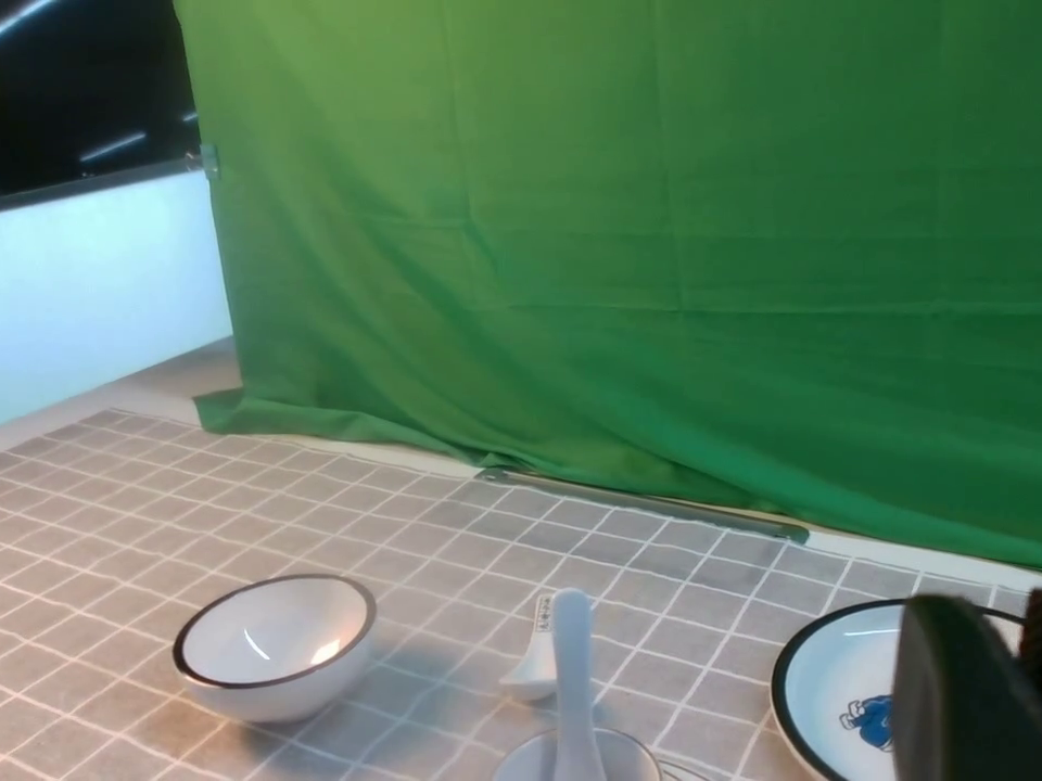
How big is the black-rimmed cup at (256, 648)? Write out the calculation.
True span ≈ 11.3 cm
Endpoints: (173, 648), (371, 648)
Apparent span = 371 - 173 = 198 px
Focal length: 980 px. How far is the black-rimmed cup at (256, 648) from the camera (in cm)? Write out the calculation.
Depth = focal length · true span / apparent span = 980 · 11.3 / 198 = 55.9 cm
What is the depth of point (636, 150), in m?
0.725
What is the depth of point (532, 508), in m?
0.799
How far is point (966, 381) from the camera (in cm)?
67.5
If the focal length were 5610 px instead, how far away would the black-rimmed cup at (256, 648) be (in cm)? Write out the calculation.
Depth = focal length · true span / apparent span = 5610 · 11.3 / 198 = 320.2 cm
